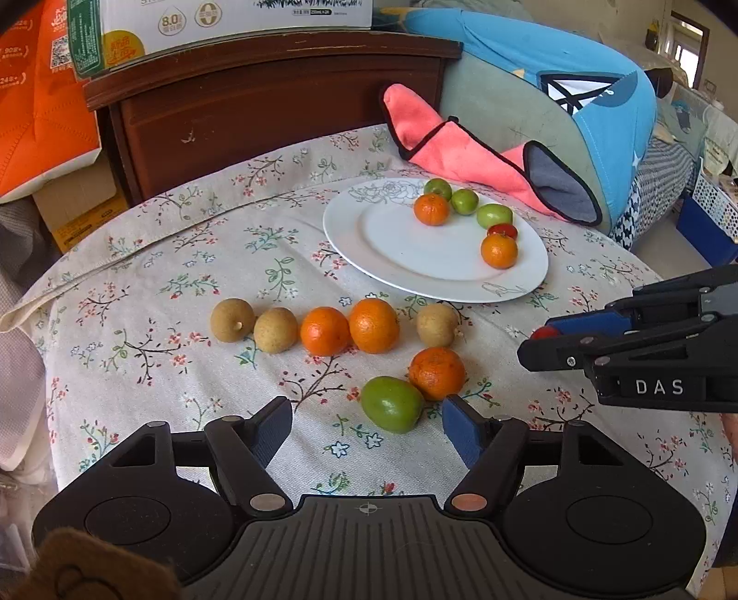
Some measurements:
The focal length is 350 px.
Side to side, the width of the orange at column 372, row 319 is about 28 millimeters.
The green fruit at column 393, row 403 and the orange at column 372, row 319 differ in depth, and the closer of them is the green fruit.
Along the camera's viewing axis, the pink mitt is 392 millimeters out.
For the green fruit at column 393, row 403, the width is 33 millimeters.
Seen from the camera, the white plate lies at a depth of 309 millimeters.
